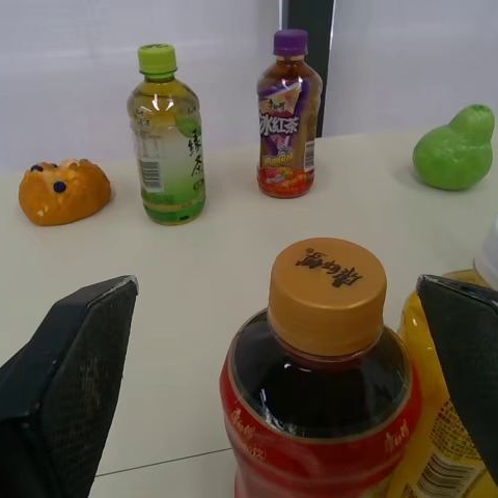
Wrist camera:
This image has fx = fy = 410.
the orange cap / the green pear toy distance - 15.1 inches
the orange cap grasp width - 1.1 inches
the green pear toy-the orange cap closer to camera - The orange cap
